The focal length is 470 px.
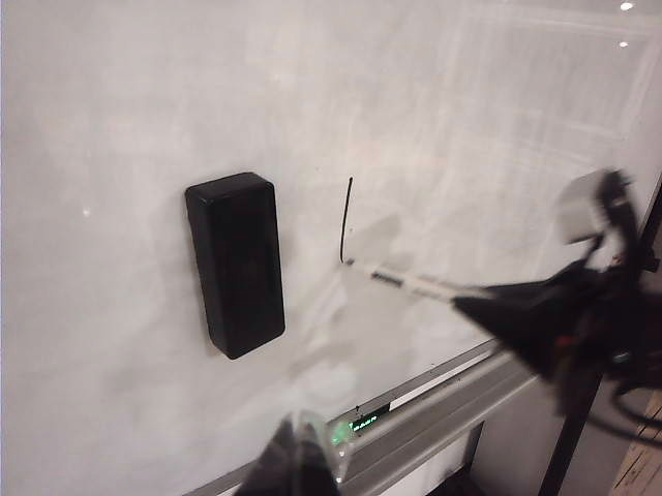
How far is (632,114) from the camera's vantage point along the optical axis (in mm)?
706

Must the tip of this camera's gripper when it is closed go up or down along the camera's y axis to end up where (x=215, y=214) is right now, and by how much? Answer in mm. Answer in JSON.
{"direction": "up", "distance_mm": 58}

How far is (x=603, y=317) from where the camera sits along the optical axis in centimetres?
27.8

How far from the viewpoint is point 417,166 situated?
0.424m

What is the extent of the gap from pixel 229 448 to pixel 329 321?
0.455ft

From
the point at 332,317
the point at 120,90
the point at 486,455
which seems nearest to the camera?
the point at 120,90

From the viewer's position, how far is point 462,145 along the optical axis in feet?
1.492

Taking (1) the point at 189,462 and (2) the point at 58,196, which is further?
(1) the point at 189,462

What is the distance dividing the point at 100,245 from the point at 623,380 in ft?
1.029

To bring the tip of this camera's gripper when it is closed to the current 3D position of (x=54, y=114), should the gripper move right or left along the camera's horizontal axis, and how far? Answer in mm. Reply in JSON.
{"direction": "left", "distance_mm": 129}

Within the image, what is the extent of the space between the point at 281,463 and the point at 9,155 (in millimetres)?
218

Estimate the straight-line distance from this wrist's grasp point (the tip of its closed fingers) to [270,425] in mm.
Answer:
364

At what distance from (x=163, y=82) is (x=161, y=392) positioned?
0.694ft

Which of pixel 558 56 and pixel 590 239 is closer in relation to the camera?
pixel 590 239

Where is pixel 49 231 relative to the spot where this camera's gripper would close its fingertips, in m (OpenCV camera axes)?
(-0.143, -0.047, 0.152)

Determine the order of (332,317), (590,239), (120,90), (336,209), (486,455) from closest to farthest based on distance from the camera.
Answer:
(120,90)
(590,239)
(336,209)
(332,317)
(486,455)

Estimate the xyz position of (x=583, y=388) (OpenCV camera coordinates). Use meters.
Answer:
(0.130, 0.074, 0.252)

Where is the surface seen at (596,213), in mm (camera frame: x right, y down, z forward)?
(146, -20, 268)

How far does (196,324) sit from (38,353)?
9.5 centimetres

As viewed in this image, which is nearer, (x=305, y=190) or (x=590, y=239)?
(x=590, y=239)

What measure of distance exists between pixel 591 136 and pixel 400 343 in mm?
390

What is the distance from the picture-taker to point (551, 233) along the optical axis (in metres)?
0.683

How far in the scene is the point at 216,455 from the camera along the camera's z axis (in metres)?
0.401

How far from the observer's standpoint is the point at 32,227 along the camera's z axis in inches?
9.51

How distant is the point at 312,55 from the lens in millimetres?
306

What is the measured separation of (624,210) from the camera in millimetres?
266

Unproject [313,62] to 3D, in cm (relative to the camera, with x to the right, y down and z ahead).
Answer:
(-1.7, -12.3, 30.9)
